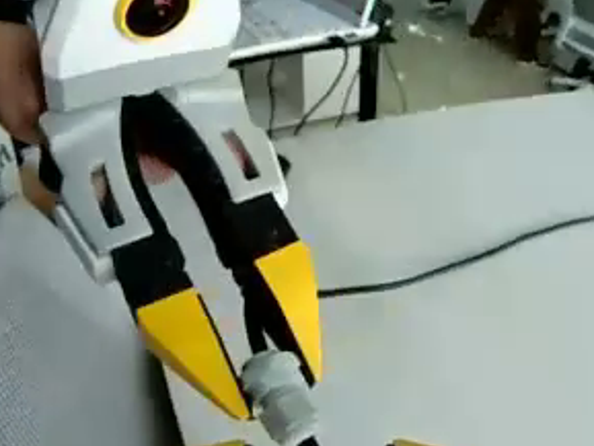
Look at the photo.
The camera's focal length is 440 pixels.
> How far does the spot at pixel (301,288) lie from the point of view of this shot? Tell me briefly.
That's 154 millimeters.
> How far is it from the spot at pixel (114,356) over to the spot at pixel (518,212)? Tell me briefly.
Straight line: 451 millimeters.
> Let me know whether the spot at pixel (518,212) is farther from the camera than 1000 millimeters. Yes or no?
no
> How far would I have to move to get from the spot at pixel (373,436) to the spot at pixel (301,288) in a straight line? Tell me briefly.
Straight line: 189 millimeters.
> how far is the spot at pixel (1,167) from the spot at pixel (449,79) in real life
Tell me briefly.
That's roughly 2604 millimeters.
